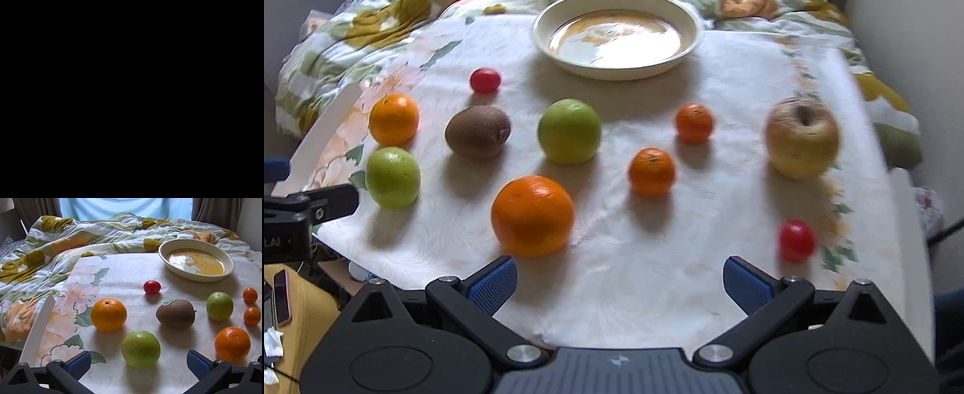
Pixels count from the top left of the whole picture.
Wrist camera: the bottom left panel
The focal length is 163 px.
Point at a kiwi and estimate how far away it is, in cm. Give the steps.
Position in the image: (175, 314)
Endpoints: (155, 312), (195, 315)
Apparent span = √((195 - 155)² + (315 - 312)²) = 40 px
Physical span ≈ 6.3 cm
Depth = focal length · physical span / apparent span = 163 · 6.3 / 40 = 25.7 cm
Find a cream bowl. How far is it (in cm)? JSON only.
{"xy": [196, 277], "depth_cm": 31.5}
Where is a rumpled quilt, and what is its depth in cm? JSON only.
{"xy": [30, 268], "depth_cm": 75.3}
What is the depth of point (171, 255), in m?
0.407
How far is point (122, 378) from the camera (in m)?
0.210
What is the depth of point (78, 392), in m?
0.063
